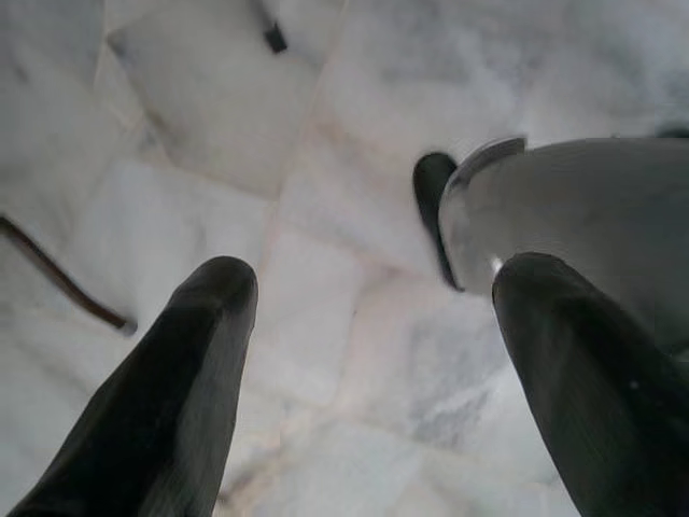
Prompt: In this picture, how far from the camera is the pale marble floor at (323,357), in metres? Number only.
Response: 0.633

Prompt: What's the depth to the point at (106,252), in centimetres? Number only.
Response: 64.7

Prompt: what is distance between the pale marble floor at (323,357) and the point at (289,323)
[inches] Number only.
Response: 2.8

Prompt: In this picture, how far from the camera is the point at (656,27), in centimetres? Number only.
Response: 51.1

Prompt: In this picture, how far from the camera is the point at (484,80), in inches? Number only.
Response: 21.3

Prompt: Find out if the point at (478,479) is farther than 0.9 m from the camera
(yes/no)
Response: No

